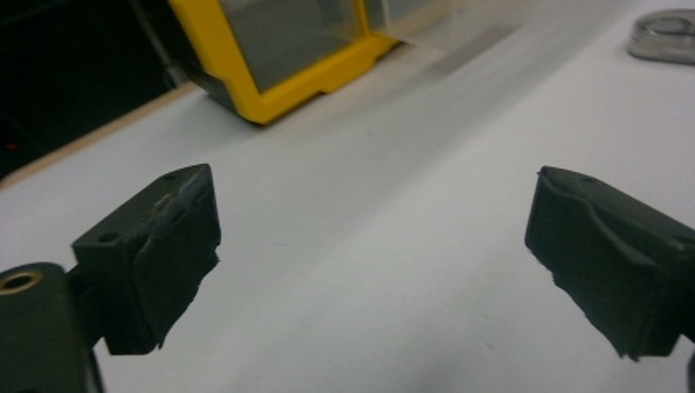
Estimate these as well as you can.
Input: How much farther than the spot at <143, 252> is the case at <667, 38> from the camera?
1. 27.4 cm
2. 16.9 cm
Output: 2
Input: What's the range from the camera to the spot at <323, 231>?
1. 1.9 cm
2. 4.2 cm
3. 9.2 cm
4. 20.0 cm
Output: 4
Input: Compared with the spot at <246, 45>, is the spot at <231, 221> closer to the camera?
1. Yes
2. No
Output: 1
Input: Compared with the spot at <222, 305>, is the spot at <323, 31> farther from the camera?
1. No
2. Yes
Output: 2
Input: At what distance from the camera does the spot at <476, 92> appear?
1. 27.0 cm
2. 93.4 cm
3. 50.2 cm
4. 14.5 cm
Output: 1
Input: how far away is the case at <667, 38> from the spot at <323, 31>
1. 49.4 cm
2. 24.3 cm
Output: 2
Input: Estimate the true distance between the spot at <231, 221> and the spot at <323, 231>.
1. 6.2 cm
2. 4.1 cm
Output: 1
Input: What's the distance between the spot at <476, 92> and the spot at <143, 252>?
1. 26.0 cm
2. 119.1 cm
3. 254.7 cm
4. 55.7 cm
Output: 1
